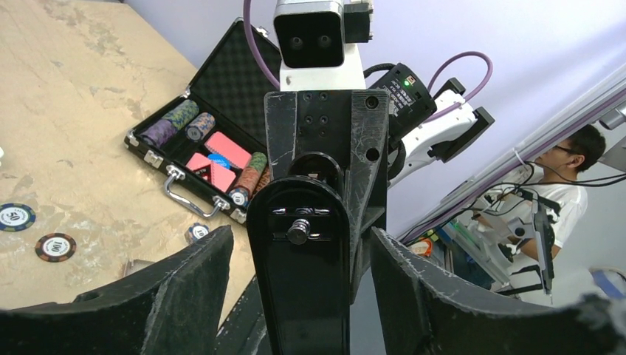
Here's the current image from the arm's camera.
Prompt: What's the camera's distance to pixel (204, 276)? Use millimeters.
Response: 107 mm.

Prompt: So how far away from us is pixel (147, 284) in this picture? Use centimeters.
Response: 8.0 cm.

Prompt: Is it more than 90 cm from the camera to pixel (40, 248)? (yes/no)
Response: No.

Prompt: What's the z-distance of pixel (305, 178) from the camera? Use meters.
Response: 0.114 m.

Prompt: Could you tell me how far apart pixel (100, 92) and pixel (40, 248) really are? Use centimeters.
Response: 33.8 cm.

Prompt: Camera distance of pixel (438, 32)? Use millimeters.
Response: 720 mm.

